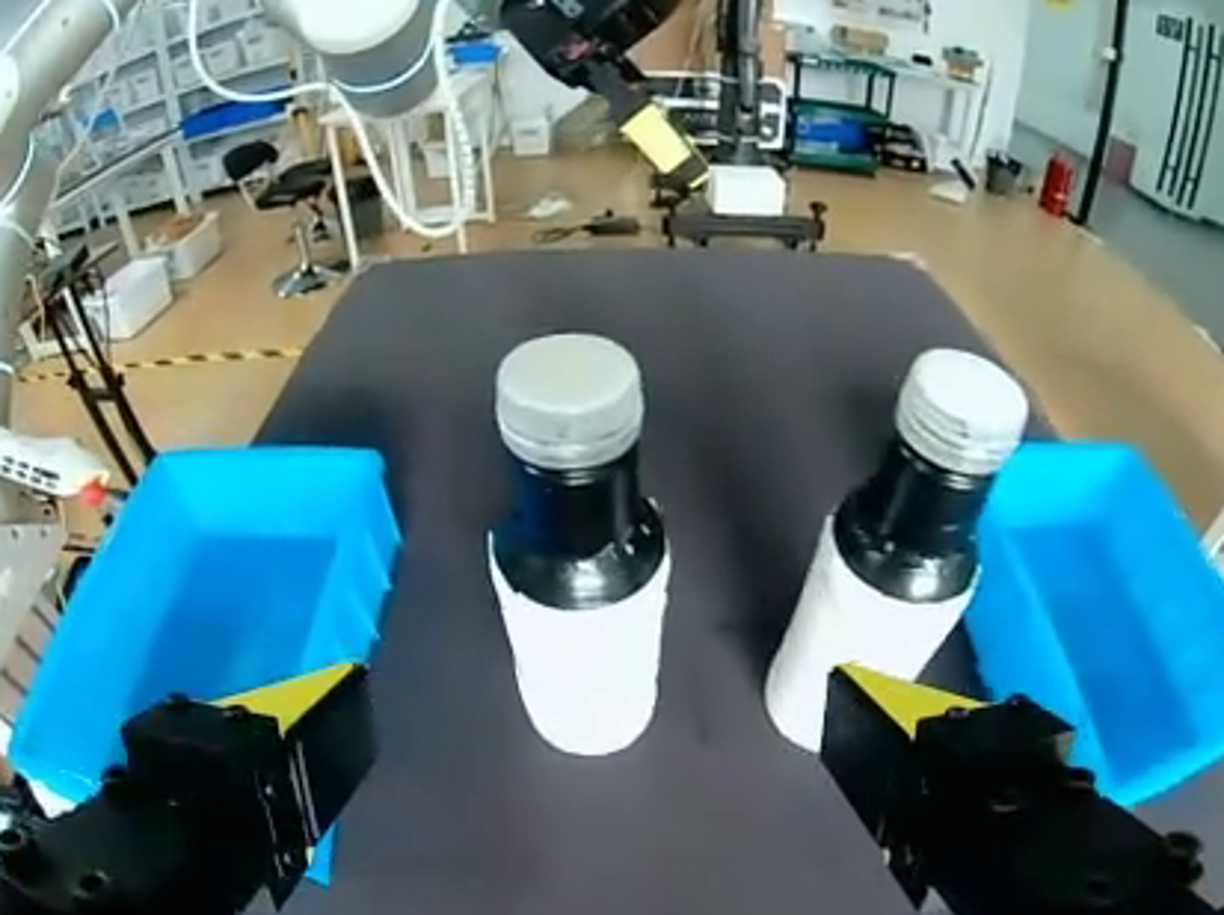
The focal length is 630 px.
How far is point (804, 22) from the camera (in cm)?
330.9
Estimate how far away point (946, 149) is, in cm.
364.0
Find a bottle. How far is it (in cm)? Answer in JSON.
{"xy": [893, 564], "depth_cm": 19.3}
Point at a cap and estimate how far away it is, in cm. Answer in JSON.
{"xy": [564, 386], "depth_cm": 16.0}
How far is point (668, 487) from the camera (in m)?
0.416
